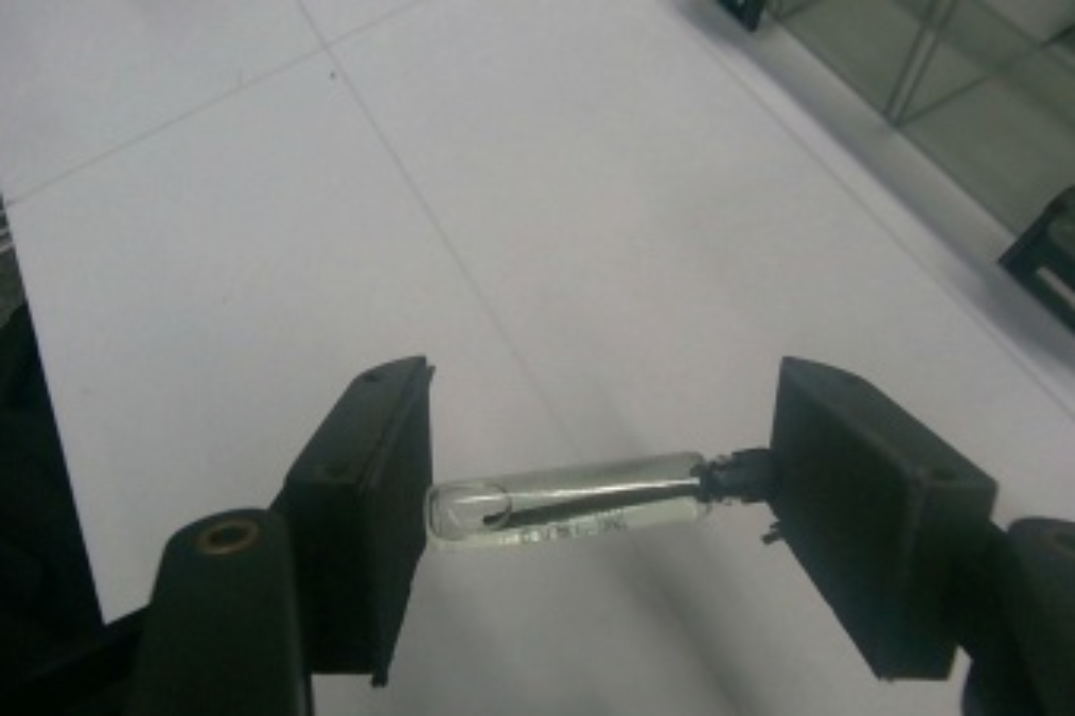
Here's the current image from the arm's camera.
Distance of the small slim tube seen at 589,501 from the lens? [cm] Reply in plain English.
Along the camera's viewing axis, the small slim tube seen at 589,501 is 8.2 centimeters out.

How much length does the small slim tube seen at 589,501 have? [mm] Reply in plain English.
The estimate for the length of the small slim tube seen at 589,501 is 33 millimeters.

